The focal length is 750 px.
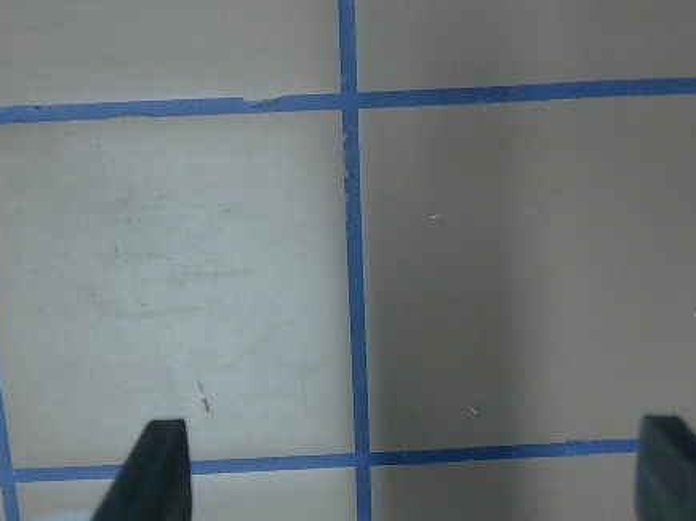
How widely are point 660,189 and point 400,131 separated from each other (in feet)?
0.548

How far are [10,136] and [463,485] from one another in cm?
36.8

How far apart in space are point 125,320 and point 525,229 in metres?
0.262

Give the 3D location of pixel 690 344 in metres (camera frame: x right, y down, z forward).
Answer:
(0.225, 0.055, 0.489)

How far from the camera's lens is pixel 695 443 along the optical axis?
0.421ft

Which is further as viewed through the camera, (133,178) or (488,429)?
(488,429)

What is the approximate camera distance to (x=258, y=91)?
45.1cm

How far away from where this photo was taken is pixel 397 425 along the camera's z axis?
0.500m

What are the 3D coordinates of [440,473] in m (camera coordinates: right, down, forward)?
(0.063, 0.145, 0.509)

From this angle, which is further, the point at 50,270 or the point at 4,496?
the point at 4,496

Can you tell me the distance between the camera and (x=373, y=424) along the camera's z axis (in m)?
0.500

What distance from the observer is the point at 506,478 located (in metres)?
0.510

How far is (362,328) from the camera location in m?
0.485

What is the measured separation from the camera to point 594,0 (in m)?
0.440

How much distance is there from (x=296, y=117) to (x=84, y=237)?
0.153 metres

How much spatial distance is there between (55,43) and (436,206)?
9.79 inches

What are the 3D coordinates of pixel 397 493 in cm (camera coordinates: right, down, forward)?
(3.4, 15.9, 51.2)

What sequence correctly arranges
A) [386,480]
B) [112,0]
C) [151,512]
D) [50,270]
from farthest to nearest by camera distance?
[386,480] > [50,270] > [112,0] > [151,512]

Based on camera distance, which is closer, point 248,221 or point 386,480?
point 248,221

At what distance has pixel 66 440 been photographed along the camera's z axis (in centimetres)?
50.1

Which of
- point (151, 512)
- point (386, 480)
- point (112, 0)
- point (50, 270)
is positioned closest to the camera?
point (151, 512)

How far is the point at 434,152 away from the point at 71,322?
0.255 m

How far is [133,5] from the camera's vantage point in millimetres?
439
